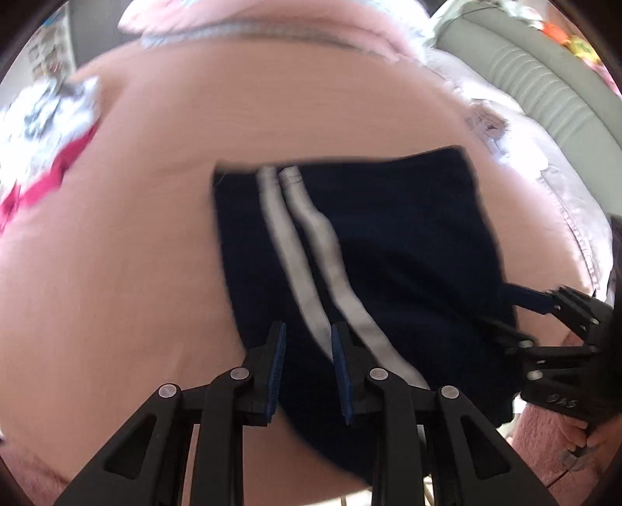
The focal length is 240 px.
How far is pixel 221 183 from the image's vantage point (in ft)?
0.546

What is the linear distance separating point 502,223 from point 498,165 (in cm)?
18.1

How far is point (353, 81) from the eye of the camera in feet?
1.035

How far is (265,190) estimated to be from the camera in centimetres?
16.9

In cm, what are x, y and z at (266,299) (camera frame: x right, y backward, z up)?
(-2.4, -13.8, -1.9)

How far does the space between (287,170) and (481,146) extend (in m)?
0.378

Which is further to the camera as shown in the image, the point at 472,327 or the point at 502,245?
the point at 502,245

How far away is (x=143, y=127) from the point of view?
190 mm

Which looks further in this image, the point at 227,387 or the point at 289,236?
the point at 289,236

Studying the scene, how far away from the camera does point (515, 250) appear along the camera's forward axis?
0.201 metres

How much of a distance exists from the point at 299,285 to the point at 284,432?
9.0 cm

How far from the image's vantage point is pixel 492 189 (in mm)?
245

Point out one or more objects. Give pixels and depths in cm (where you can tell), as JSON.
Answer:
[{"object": "grey-green ribbed sofa", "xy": [544, 81]}, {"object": "navy shorts", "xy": [388, 249], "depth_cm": 16.4}, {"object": "pink bedsheet", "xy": [128, 249], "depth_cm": 13.1}]

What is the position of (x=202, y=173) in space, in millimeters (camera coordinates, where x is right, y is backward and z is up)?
(-84, -169, 74)

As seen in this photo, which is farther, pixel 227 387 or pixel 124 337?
pixel 124 337

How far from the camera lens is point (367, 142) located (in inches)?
8.76

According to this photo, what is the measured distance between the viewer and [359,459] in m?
0.111

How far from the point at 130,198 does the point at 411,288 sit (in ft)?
0.739
